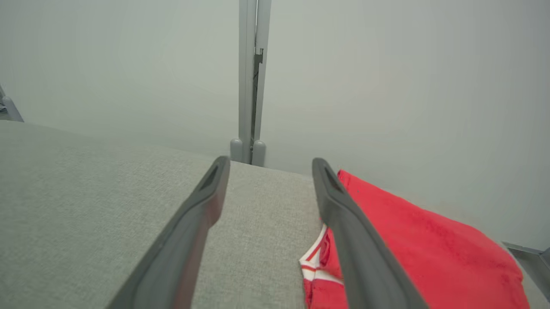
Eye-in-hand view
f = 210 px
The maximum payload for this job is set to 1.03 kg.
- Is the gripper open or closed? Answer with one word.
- Open
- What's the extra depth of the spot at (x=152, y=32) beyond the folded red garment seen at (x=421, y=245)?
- Close to 0.296m.
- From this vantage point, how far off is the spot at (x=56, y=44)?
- Looks like 0.585m.
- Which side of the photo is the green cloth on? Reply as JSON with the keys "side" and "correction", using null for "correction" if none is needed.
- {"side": "right", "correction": "The cloth is red, not green."}
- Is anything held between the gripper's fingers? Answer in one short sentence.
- No, the gripper is not holding anything.
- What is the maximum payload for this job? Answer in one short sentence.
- The maximum payload for this job is 1.03 kg.
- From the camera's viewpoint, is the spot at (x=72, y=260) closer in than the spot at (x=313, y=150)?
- Yes.
